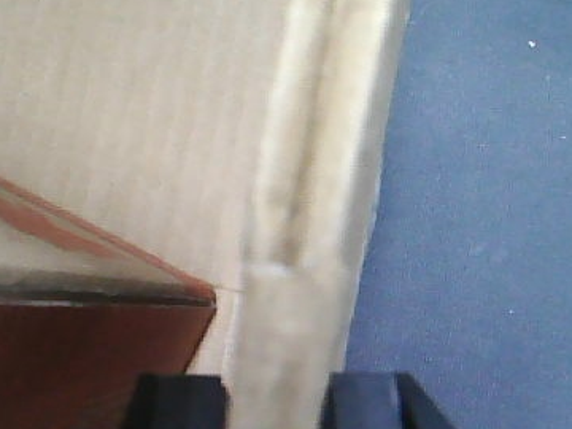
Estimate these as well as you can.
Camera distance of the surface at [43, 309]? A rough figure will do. 142mm
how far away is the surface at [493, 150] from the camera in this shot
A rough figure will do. 631mm
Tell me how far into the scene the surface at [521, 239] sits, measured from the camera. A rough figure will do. 580mm
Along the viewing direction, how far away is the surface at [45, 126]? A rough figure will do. 272mm
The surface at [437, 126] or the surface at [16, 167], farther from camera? The surface at [437, 126]
